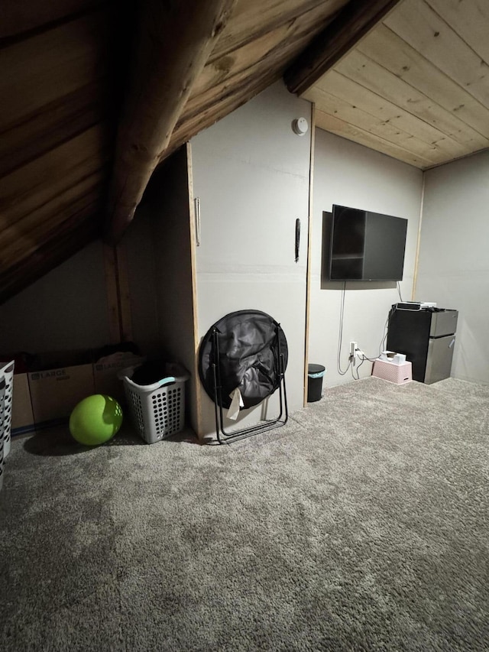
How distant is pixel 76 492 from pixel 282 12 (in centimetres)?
229

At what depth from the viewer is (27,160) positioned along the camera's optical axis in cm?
78

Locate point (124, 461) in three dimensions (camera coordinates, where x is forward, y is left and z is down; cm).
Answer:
(156, 73, 83)

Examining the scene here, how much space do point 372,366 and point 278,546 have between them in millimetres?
2532

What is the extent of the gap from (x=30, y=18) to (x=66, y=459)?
1.92 m

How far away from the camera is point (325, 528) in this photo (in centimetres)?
114

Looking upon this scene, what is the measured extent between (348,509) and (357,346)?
79.1 inches

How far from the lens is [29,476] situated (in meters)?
1.44

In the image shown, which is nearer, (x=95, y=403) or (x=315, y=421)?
(x=95, y=403)

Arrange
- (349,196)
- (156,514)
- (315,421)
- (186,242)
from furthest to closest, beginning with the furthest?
(349,196), (315,421), (186,242), (156,514)

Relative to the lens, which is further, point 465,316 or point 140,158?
point 465,316

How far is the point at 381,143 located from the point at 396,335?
2087 millimetres

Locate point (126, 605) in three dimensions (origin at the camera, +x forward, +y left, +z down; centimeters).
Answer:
(86, 40, 94)

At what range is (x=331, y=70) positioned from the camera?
1.60m

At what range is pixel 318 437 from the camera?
182cm

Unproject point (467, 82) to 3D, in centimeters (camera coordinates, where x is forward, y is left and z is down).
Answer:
(175, -153, -166)

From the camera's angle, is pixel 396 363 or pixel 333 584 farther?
pixel 396 363

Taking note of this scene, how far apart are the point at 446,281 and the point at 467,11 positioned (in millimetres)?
2465

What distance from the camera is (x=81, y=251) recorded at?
234 cm

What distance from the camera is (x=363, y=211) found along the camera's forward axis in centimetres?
259

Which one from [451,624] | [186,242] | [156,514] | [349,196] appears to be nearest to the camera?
[451,624]

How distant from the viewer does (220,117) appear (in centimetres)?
156

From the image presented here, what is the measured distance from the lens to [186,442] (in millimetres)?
1765
